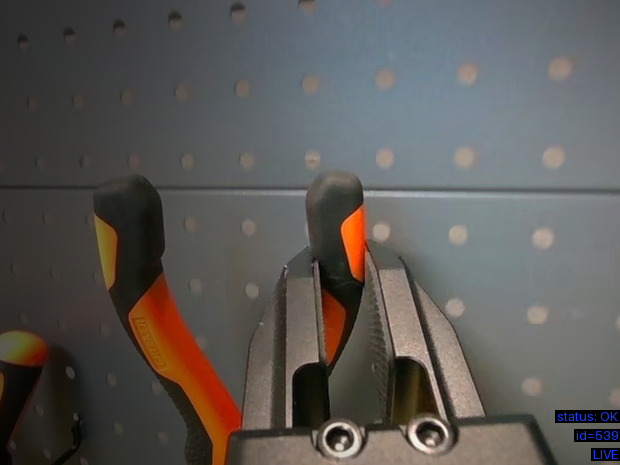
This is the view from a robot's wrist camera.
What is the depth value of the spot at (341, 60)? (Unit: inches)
5.4in
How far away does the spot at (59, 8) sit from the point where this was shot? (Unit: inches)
6.6in
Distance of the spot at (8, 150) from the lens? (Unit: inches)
7.5in
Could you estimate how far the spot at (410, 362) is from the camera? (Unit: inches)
3.3in
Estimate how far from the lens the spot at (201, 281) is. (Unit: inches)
6.8in
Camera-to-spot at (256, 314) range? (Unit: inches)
6.6in
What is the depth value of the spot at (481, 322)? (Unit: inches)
5.5in
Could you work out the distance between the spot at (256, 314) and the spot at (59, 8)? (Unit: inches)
5.4in
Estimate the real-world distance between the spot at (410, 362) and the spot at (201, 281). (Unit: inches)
4.3in
